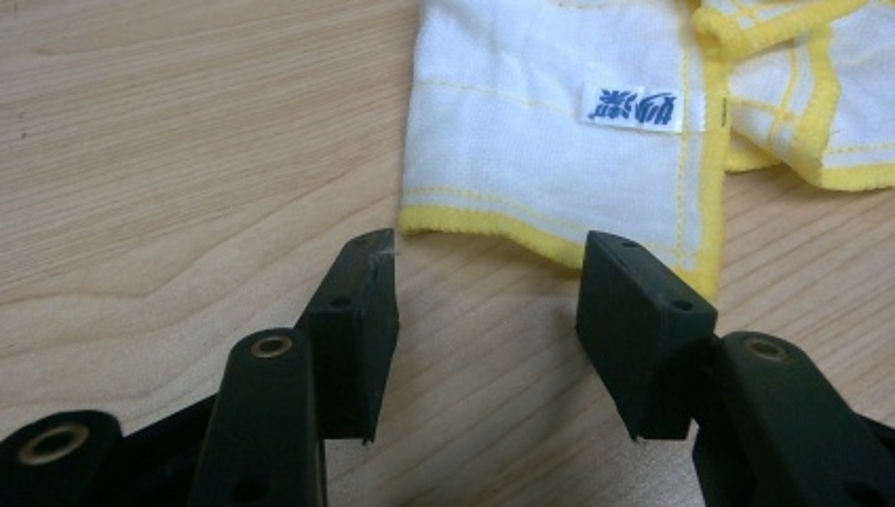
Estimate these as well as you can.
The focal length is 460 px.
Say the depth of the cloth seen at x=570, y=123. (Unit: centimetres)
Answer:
12.7
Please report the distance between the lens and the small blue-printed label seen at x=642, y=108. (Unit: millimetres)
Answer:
127
